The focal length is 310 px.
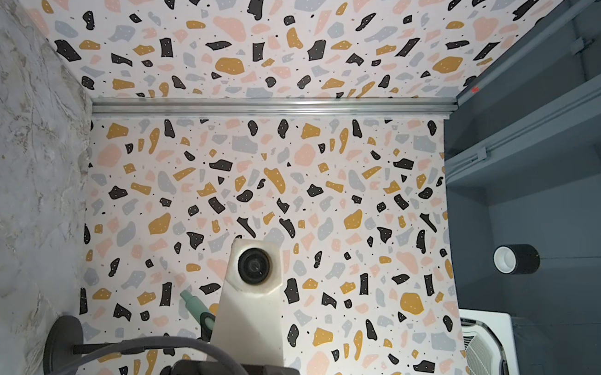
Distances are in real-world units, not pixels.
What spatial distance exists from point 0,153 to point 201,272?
449 millimetres

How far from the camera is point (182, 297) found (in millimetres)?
685

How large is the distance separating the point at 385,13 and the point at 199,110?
0.45 metres

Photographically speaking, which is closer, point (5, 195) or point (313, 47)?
point (5, 195)

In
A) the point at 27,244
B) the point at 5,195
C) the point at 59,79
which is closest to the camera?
the point at 5,195

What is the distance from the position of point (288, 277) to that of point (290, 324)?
0.351ft

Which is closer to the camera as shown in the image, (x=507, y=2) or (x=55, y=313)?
(x=55, y=313)

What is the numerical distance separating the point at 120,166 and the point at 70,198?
173mm

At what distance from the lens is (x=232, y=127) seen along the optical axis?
2.659ft

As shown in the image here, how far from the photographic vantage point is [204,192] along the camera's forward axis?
75.5 centimetres

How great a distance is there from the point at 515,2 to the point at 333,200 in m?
0.49

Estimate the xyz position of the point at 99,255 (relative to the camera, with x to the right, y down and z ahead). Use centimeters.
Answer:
(-47.3, 14.9, 65.3)

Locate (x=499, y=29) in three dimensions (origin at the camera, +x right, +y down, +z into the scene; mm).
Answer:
(388, -291, 721)

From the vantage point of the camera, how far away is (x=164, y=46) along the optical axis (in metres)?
0.60

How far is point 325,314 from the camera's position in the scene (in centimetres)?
78.0

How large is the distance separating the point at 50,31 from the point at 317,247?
2.313 ft

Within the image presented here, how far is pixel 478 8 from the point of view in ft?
2.16

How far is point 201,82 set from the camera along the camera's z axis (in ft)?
2.36

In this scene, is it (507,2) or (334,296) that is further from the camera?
(334,296)

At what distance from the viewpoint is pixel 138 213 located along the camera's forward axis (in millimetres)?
699

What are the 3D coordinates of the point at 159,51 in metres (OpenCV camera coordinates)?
(-0.287, -0.256, 0.612)

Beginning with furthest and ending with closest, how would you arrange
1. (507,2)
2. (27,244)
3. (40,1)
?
(507,2), (40,1), (27,244)

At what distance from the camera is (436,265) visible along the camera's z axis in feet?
2.93
